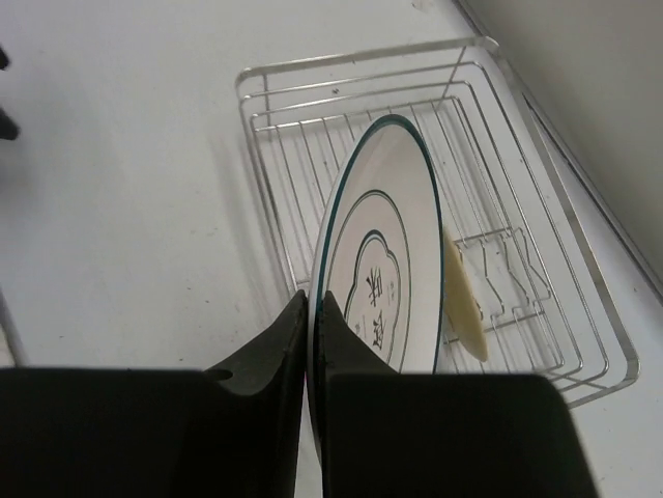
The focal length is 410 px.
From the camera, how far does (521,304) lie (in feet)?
1.646

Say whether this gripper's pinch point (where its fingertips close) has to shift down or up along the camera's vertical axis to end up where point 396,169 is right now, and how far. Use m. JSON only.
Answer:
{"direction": "up", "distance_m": 0.058}

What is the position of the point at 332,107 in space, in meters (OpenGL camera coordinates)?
(0.000, 0.196, -0.537)

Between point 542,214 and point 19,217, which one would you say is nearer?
point 19,217

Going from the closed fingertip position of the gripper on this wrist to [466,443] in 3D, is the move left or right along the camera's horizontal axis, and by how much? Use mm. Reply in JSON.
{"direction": "right", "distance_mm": 16}

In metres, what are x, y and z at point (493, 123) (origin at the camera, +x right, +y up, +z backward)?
(0.227, 0.184, -0.566)

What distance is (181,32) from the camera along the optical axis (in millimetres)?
535

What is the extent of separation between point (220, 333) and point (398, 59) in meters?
0.443

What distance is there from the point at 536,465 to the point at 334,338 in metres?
0.070

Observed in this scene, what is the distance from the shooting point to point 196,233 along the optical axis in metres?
0.468

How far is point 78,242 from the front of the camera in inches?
17.61

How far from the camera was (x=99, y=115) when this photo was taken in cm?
48.9

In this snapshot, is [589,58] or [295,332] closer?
[295,332]

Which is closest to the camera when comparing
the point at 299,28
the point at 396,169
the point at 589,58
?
the point at 396,169

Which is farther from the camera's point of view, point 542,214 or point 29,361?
point 542,214

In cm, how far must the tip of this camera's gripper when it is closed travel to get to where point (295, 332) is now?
4.6

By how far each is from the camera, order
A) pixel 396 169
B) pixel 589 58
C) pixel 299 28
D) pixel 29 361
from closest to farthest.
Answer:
pixel 396 169
pixel 29 361
pixel 589 58
pixel 299 28

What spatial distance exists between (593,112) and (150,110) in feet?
1.869

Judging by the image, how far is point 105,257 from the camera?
44.7 centimetres

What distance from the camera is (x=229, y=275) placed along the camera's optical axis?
1.514 feet

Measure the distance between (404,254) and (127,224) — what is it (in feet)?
1.199

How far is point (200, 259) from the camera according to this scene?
461 mm

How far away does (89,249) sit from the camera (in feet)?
1.466

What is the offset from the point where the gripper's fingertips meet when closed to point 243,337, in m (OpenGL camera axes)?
(-0.090, -0.074, -0.297)

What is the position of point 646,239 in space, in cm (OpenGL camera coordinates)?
(41.9, 2.1, -53.3)

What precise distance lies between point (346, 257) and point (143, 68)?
485 mm

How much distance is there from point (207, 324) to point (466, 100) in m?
0.458
